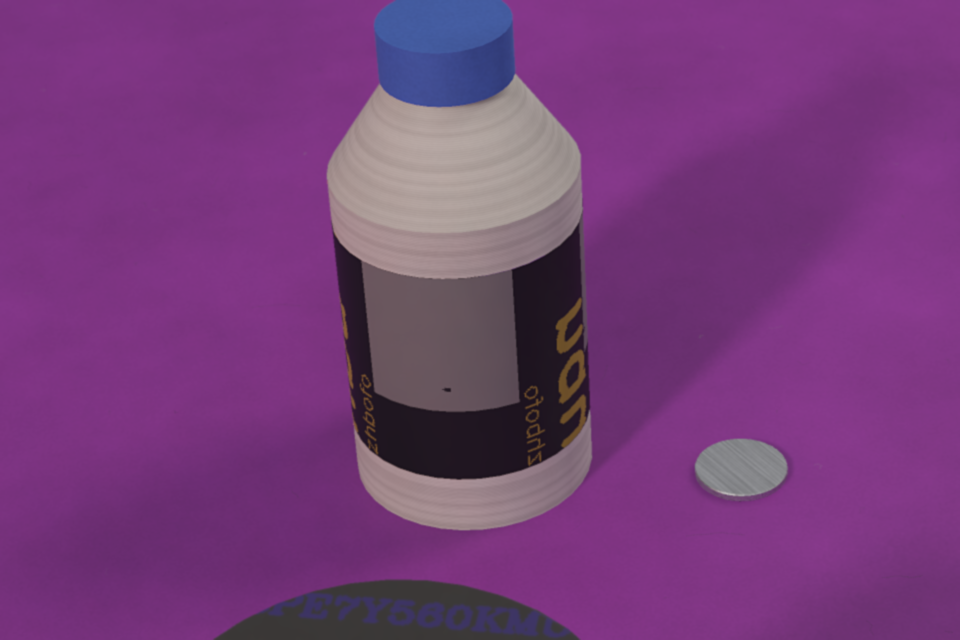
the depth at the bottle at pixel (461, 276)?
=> 52.3 centimetres
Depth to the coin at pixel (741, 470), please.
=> 57.3 centimetres
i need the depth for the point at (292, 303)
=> 64.6 centimetres
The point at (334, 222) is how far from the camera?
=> 53.9 centimetres
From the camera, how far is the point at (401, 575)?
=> 55.1 centimetres
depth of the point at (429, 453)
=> 55.2 centimetres
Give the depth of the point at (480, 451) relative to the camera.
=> 55.0 centimetres
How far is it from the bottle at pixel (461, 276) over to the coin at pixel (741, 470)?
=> 9.4 centimetres
